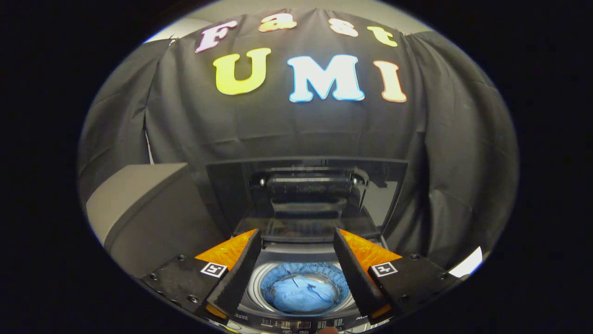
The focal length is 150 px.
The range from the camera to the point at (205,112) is 612 mm.
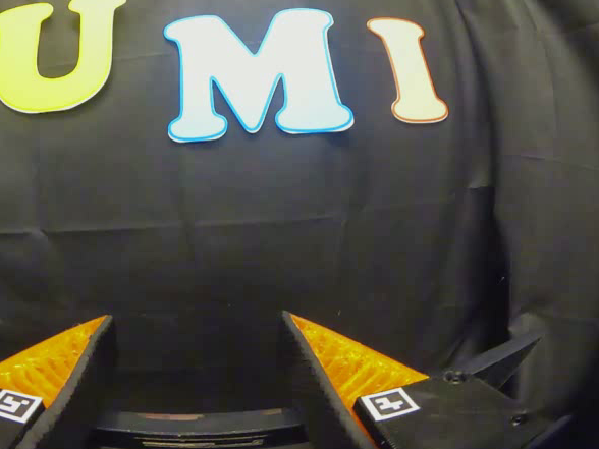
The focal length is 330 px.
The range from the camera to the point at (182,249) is 584 mm.
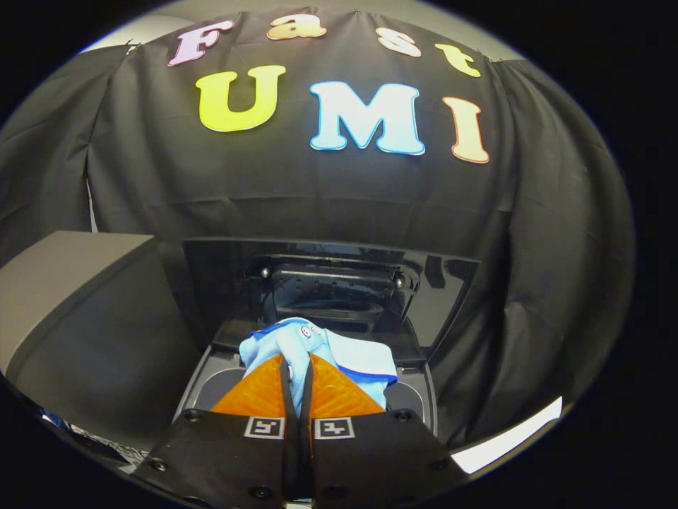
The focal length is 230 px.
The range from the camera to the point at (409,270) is 236 mm.
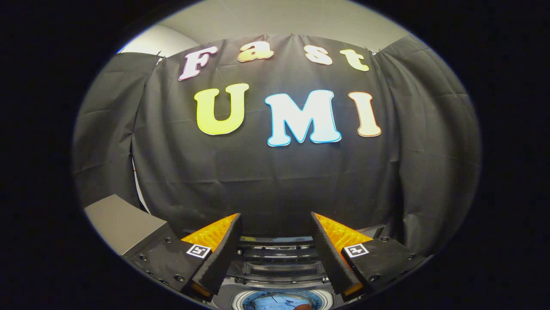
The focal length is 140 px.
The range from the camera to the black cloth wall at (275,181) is 661 mm.
